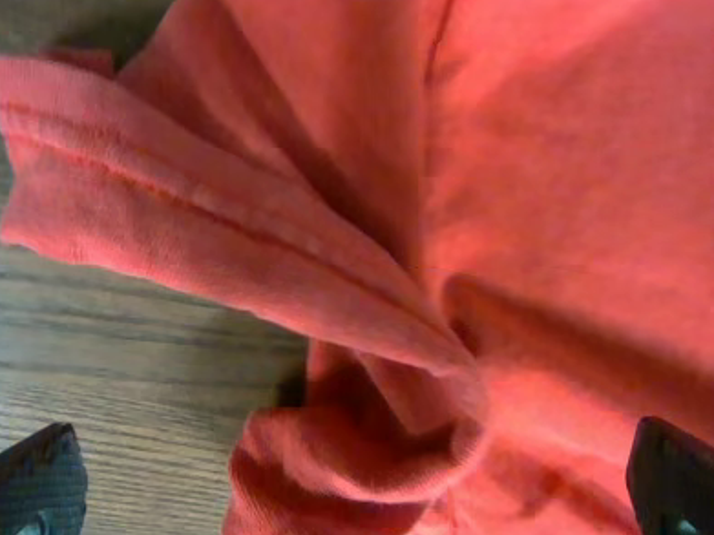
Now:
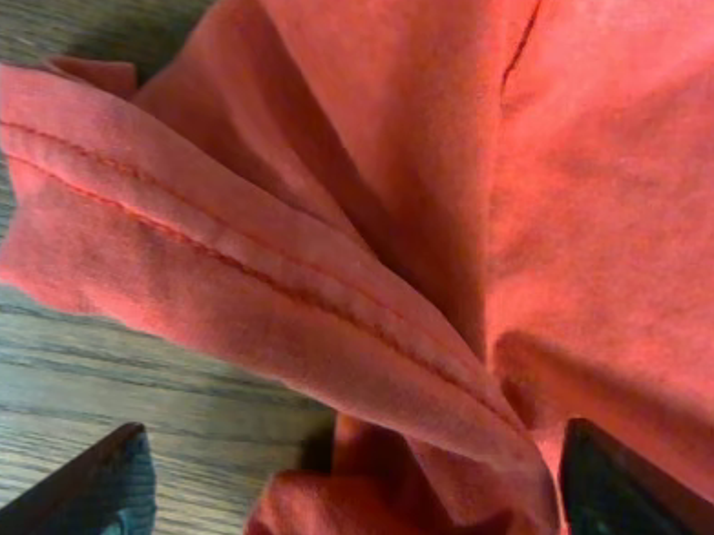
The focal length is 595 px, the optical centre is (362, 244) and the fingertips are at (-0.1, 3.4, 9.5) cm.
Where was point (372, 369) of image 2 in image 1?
[327, 293]
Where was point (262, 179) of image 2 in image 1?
[226, 143]
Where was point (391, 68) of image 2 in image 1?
[333, 47]
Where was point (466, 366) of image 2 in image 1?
[408, 290]
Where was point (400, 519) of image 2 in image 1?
[364, 436]
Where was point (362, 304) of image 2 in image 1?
[316, 243]
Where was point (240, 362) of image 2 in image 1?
[213, 293]
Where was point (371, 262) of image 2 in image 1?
[324, 210]
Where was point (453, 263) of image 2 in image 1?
[397, 213]
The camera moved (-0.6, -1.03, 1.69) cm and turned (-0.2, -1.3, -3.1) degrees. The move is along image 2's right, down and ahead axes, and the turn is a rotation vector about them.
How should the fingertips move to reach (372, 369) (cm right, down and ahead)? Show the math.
Match in image 1: (327, 293)
Lens distortion: small
Corrected for the turn = (327, 293) rotated by (0.2, 1.3, 3.1) degrees = (338, 289)
Shift in y = 289 - 369 = -80 px
Pixels from centre = 289 - 244 = 45 px
Depth = (focal length * move down - pixels from centre * move ahead) / shift = (595 * (-1.03) - 45 * 1.69) / (-80) = (-612.85 - 76.05) / (-80) = -688.9 / (-80) = 8.6 cm
Right of the camera = (x - centre x) * depth / focal length = (372 - 362) * 8.6 / 595 = 0.1 cm
Down from the camera = (y - centre y) * depth / focal length = (369 - 244) * 8.6 / 595 = 1.8 cm
From the fingertips = (right, down, depth) - fingertips = (0.1, 1.8, 8.6) - (-0.1, 3.4, 9.5) = (0.2, -1.6, -0.9) cm
Would the fingertips close on that exact spot? no
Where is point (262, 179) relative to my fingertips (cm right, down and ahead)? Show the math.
Match in image 1: (226, 143)
Lens distortion: small
Corrected for the turn = (226, 143) rotated by (0.2, 1.3, 3.1) degrees = (246, 135)
Shift in y = 135 - 179 = -44 px
Pixels from centre = 135 - 244 = -109 px
Depth = (focal length * move down - pixels from centre * move ahead) / shift = (595 * (-1.03) - (-109) * 1.69) / (-44) = (-612.85 - (-184.21)) / (-44) = -428.64 / (-44) = 9.7 cm
Right of the camera = (x - centre x) * depth / focal length = (262 - 362) * 9.7 / 595 = -1.6 cm
Down from the camera = (y - centre y) * depth / focal length = (179 - 244) * 9.7 / 595 = -1.1 cm
From the fingertips = (right, down, depth) - fingertips = (-1.6, -1.1, 9.7) - (-0.1, 3.4, 9.5) = (-1.5, -4.5, 0.2) cm
Would the fingertips close on that exact spot? no
